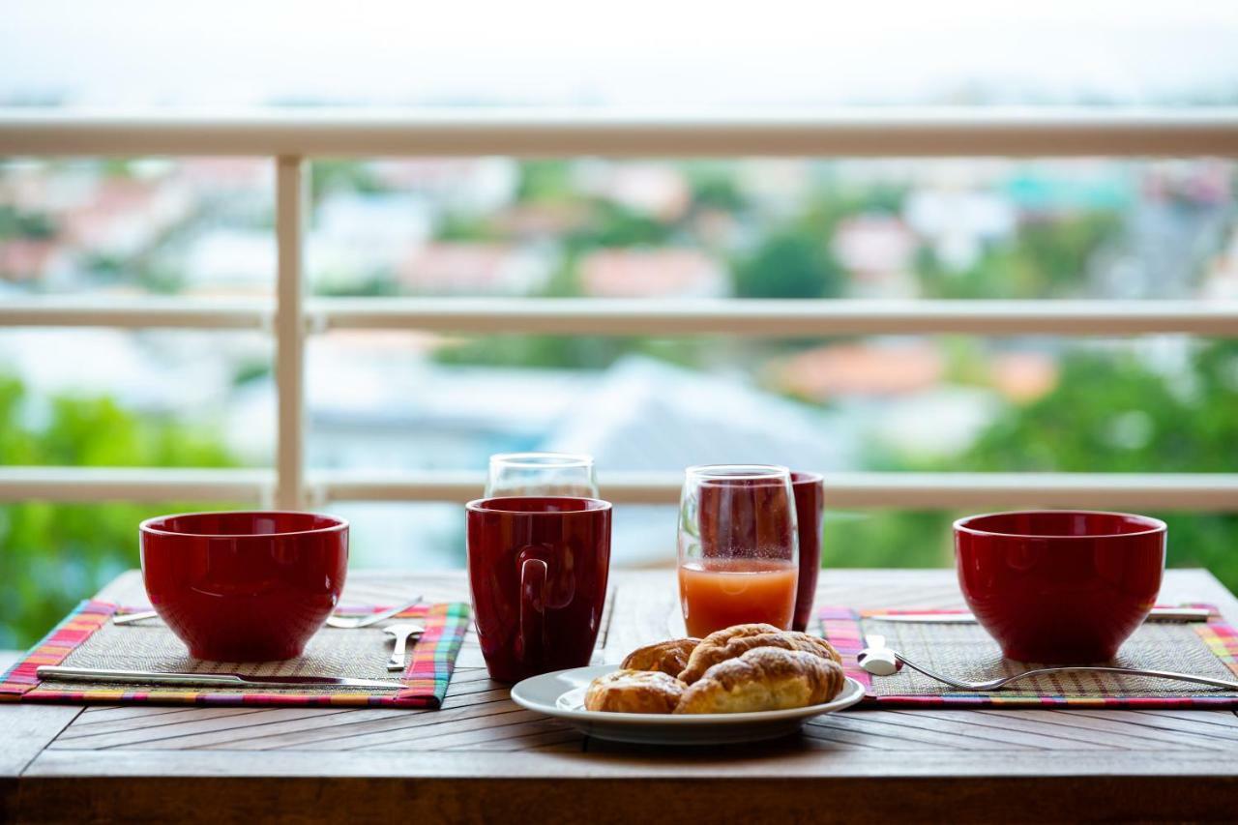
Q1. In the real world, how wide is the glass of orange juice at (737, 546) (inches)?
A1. 3.2 inches

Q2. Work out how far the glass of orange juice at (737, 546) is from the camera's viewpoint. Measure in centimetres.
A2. 148.5 centimetres

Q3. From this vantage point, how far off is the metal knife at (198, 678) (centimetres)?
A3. 141.6 centimetres

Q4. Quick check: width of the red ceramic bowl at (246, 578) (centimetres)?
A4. 13.2 centimetres

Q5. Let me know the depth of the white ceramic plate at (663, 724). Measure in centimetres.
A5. 127.1 centimetres

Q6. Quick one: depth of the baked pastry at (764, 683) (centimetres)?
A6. 128.5 centimetres

